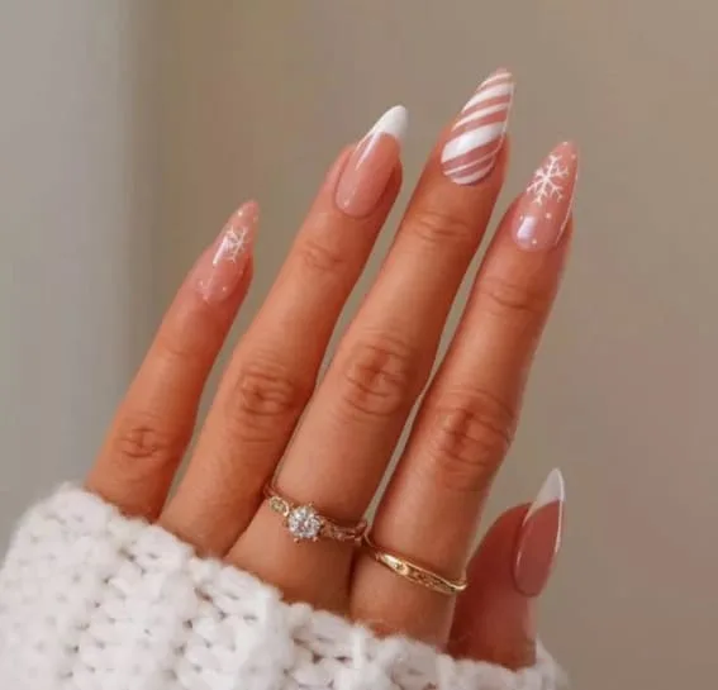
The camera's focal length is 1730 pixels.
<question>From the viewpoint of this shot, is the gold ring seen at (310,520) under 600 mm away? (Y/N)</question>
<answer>Y</answer>
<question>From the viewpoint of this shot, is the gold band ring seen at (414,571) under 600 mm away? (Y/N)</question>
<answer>Y</answer>
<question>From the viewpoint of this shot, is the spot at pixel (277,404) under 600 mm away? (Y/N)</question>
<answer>Y</answer>
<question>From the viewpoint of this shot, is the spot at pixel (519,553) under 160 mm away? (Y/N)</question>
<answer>N</answer>
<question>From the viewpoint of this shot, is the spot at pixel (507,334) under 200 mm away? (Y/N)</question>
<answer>N</answer>
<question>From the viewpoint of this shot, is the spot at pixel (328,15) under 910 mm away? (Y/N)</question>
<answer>Y</answer>
